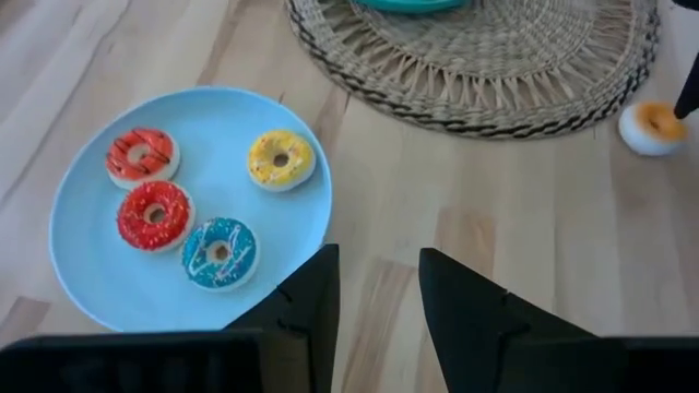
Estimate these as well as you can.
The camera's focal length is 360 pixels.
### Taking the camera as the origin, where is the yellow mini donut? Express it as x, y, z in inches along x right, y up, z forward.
-2.2, 1.3, 11.0

